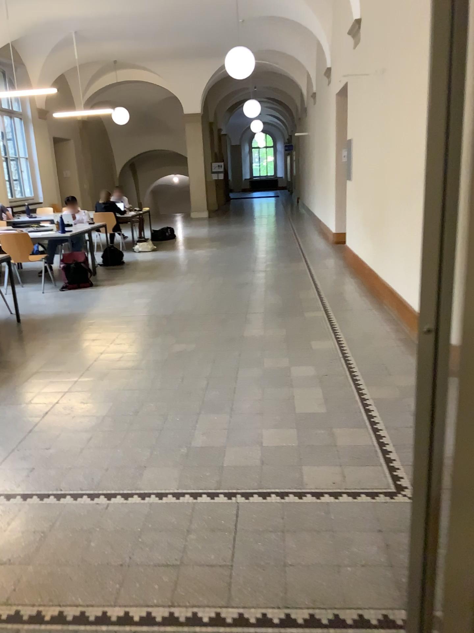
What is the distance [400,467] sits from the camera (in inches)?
102

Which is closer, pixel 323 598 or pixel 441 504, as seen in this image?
pixel 441 504

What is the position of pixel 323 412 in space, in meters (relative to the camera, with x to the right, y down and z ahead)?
(0.54, 0.64, 3.26)

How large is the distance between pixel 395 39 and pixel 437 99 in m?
4.32

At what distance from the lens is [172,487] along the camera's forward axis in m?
2.54

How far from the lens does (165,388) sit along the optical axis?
372cm

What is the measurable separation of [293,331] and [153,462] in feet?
7.66

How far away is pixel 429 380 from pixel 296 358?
2.99 meters

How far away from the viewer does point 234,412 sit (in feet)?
10.9

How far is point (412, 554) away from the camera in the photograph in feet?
4.26

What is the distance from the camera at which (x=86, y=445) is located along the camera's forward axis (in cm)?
298

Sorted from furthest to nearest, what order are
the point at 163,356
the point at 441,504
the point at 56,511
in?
1. the point at 163,356
2. the point at 56,511
3. the point at 441,504

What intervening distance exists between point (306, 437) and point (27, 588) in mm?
1584

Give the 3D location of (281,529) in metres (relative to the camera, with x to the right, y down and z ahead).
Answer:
(0.19, 0.92, 2.21)

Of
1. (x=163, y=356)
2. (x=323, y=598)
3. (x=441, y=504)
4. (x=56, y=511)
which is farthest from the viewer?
(x=163, y=356)

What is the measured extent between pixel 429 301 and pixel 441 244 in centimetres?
13

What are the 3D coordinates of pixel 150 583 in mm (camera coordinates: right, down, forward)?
(-315, 1011, 1942)

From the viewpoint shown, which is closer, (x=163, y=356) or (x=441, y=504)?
(x=441, y=504)

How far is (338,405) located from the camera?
3346 mm

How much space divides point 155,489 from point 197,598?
28.7 inches

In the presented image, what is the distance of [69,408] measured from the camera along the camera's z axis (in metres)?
3.46

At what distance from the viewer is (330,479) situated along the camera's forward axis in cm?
255

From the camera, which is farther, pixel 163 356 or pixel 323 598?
pixel 163 356
